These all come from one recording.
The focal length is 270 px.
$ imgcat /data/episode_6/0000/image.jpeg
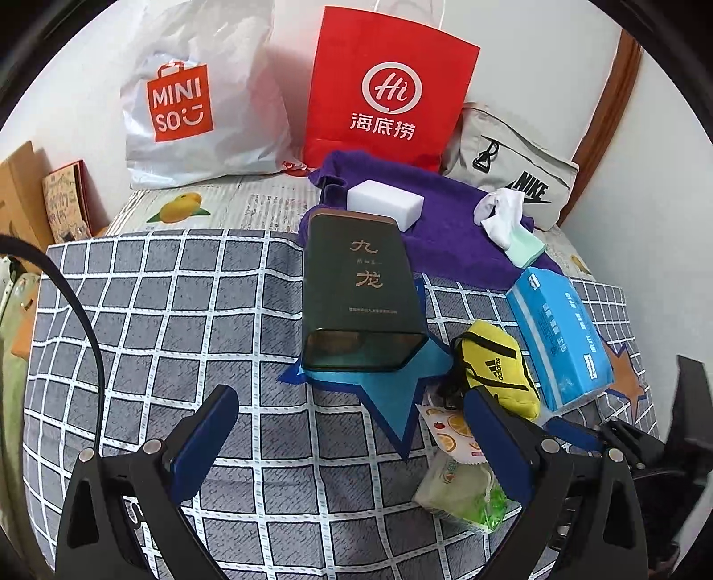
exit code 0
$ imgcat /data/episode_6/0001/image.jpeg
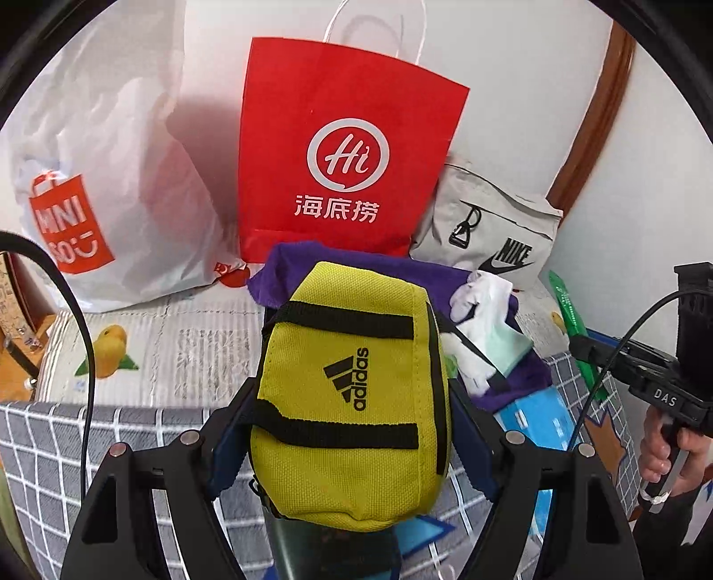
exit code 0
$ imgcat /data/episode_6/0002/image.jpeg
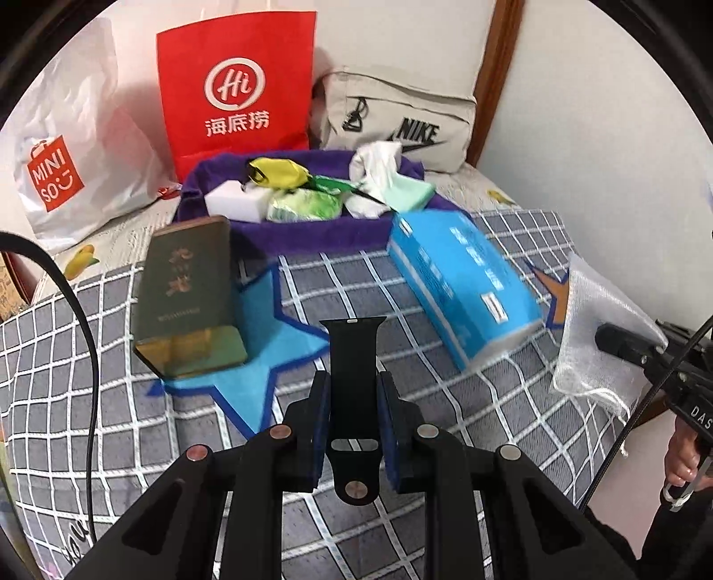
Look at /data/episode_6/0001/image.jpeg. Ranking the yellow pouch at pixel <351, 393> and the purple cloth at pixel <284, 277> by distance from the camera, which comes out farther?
purple cloth

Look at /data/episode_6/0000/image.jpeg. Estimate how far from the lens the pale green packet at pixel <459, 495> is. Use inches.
5

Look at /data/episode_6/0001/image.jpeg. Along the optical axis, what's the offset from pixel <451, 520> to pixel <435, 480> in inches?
-4

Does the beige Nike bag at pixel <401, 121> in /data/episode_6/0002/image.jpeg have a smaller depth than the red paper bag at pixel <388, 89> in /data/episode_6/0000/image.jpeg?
no

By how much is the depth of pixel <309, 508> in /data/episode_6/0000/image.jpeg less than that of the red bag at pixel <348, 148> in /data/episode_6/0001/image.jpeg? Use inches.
4

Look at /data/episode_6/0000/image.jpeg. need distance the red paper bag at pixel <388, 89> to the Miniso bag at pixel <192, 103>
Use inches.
10

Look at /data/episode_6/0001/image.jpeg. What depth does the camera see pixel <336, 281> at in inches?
5

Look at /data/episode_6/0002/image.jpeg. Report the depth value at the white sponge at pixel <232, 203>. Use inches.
11

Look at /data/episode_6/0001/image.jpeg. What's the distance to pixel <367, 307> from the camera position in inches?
5

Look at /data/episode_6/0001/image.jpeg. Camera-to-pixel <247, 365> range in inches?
10

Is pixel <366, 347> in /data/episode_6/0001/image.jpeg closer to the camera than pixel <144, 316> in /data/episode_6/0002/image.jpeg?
yes

